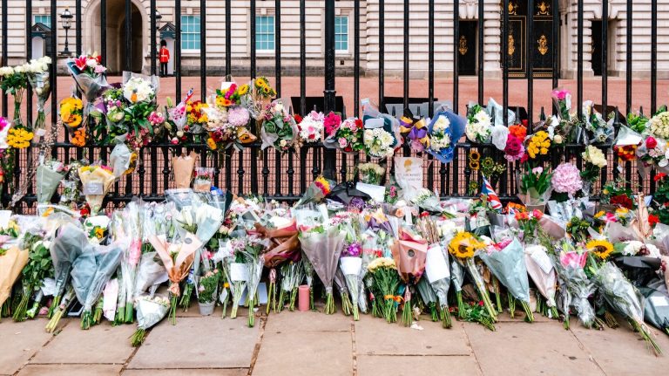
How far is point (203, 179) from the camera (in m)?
5.430
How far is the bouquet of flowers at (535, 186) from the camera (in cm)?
551.2
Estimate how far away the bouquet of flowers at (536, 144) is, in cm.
548.8
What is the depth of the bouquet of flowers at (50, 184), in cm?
537.5
